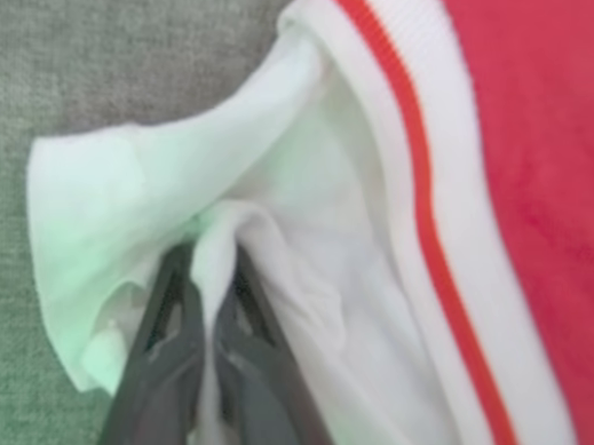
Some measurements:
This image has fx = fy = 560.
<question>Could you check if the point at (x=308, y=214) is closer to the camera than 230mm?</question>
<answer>yes</answer>
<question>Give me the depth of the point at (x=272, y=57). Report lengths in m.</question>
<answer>0.088m</answer>
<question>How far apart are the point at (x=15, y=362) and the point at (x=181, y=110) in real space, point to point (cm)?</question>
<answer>5.2cm</answer>
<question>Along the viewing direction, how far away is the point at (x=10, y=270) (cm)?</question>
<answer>8.7cm</answer>
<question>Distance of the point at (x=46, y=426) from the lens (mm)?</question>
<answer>97mm</answer>
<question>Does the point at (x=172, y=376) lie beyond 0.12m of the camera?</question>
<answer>no</answer>
